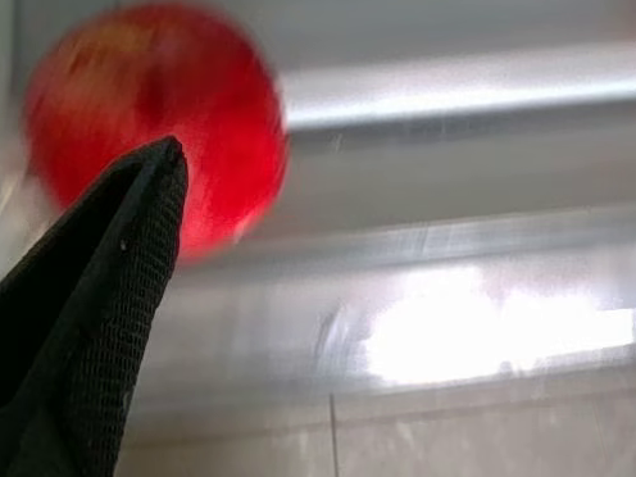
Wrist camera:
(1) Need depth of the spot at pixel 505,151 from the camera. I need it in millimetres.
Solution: It's roughly 377 millimetres from the lens.
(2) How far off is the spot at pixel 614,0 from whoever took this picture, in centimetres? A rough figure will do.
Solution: Depth: 32 centimetres.
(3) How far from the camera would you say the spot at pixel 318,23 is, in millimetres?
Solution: Estimated at 328 millimetres.
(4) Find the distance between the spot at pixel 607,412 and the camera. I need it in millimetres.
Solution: Looks like 1073 millimetres.
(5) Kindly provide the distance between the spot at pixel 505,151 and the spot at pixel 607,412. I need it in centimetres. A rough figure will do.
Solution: It comes to 80 centimetres.
